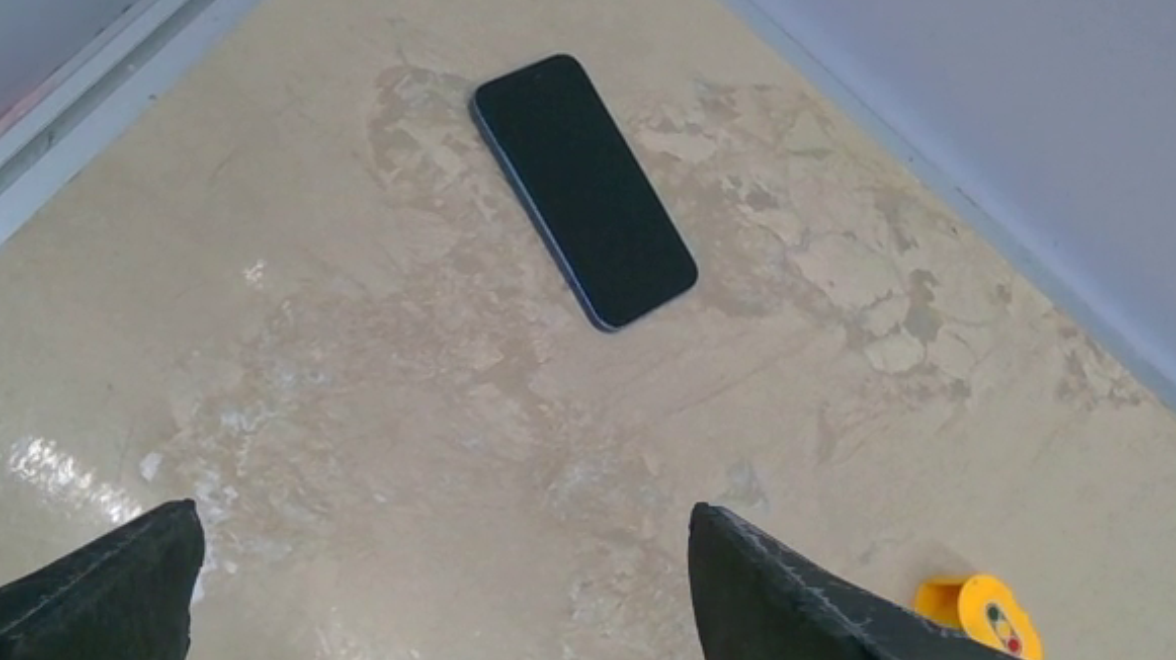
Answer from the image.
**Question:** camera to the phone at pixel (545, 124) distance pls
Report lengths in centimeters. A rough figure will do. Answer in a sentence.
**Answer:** The camera sees the phone at pixel (545, 124) at a depth of 47 cm.

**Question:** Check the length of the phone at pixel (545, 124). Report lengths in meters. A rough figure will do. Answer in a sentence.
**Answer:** The physical length of the phone at pixel (545, 124) comes to roughly 0.15 m.

